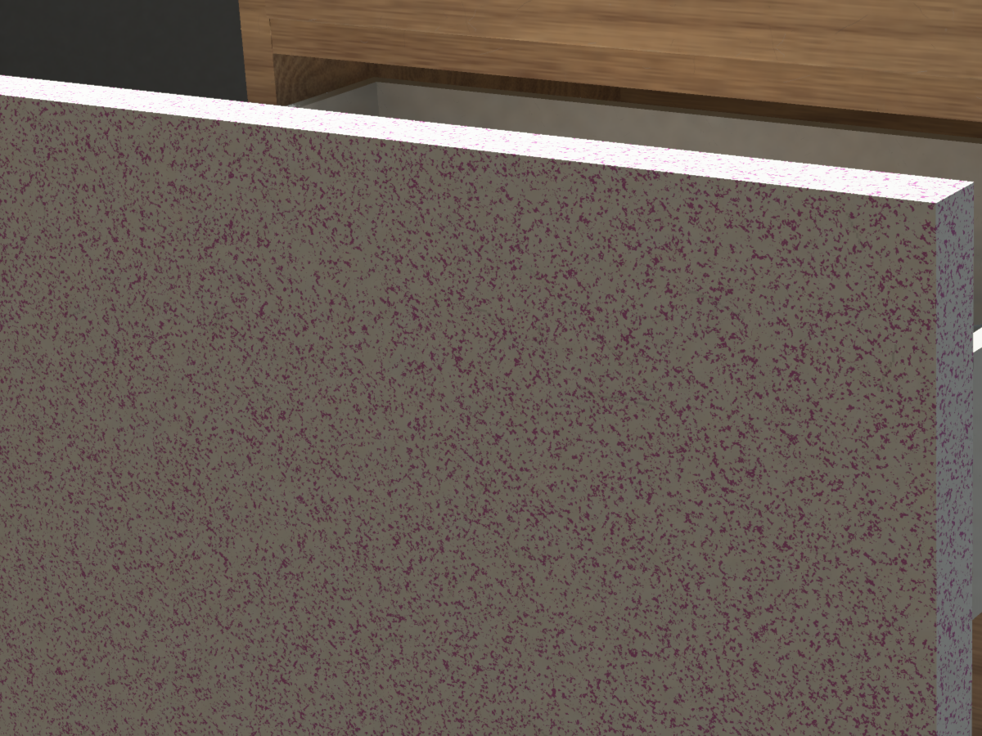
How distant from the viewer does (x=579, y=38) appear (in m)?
1.00

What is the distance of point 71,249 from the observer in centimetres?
74.0

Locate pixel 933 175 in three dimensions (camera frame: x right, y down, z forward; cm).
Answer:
(17.8, -7.8, 99.4)

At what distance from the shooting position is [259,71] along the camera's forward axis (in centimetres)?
112.8

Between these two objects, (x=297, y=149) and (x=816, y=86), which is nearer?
(x=297, y=149)

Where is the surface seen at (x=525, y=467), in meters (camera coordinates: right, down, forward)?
(0.009, 0.027, 0.661)

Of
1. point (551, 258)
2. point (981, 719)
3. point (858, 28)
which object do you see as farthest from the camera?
point (981, 719)

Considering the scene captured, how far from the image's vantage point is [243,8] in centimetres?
112.2

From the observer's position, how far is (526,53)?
103.6cm

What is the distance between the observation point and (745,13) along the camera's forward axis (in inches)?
37.49

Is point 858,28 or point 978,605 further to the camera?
point 858,28

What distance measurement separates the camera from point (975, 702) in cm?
98.4

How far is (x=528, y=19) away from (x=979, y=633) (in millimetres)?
308

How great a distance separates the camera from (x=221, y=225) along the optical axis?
70.0 centimetres

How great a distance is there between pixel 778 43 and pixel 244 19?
28.6 cm

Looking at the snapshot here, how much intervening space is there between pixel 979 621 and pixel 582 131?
28.1 centimetres

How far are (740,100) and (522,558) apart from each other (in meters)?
0.68

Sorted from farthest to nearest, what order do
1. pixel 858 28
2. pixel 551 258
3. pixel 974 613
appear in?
1. pixel 858 28
2. pixel 974 613
3. pixel 551 258

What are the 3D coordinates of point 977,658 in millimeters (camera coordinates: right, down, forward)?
(193, 115, 978)

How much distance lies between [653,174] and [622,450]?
76 millimetres

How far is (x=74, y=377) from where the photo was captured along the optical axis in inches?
29.78

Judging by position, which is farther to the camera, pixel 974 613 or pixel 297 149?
pixel 974 613

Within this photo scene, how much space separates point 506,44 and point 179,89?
3610 mm
